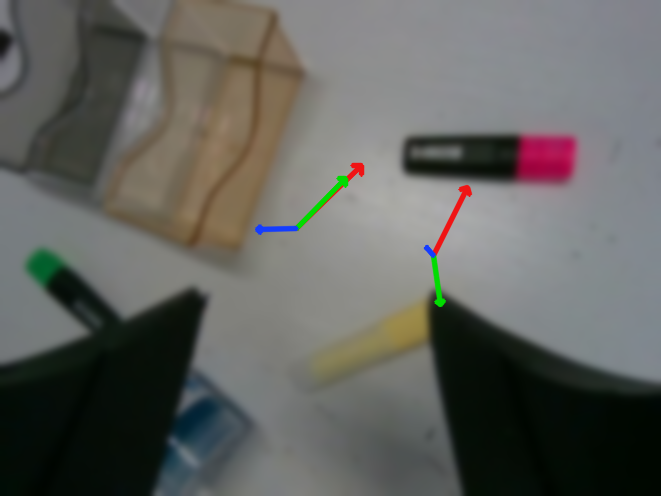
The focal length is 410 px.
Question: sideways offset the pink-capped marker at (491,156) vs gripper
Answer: right: 107 millimetres

